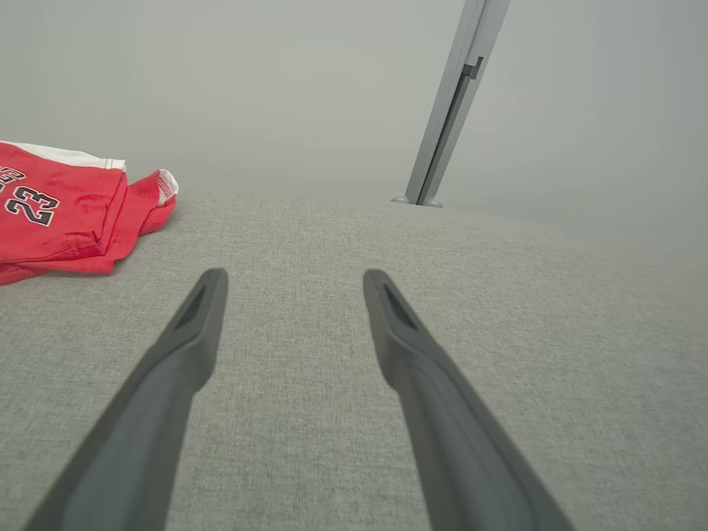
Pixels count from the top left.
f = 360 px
Which is farther out, the surface at column 615, row 228 or the surface at column 612, row 365?

The surface at column 615, row 228

Which is farther out, the surface at column 515, row 290 or the surface at column 517, row 215?

The surface at column 517, row 215

Which is farther out, the surface at column 611, row 137 or the surface at column 582, row 51?

The surface at column 611, row 137

What's the distance from my viewpoint to the surface at column 538, row 308? Roughly is fine. Don't use digits.

Thirty centimetres

What is the distance between the surface at column 517, row 215 and the surface at column 612, row 365, measured point to point? Roughly is fine. Don't use digits.

Fifty-nine centimetres

